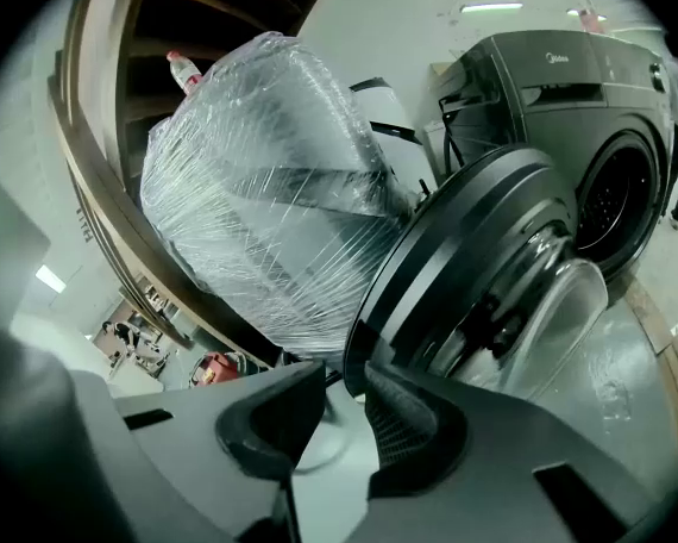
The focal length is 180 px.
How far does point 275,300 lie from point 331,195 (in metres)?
0.31

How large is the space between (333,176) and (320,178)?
0.02 m

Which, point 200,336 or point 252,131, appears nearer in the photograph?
point 252,131

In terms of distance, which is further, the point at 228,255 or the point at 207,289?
the point at 207,289

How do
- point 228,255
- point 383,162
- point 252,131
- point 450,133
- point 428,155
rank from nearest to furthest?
1. point 252,131
2. point 383,162
3. point 228,255
4. point 450,133
5. point 428,155

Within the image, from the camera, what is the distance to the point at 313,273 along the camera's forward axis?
0.40 metres

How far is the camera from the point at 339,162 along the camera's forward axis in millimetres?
303

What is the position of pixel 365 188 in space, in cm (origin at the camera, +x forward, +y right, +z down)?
(32.7, 5.1, -16.0)

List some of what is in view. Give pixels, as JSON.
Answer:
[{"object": "door", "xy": [485, 253]}]

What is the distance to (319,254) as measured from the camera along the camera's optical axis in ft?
1.22

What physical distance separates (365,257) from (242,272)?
30.9 cm

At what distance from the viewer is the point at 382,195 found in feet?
1.13

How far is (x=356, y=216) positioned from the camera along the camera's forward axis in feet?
1.10

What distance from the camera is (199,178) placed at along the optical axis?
0.29 metres

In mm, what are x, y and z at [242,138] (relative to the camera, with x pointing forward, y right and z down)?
(258, -174, -236)

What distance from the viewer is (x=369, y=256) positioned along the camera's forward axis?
375 mm

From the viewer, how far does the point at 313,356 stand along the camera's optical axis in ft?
2.22

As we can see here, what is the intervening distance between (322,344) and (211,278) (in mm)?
417
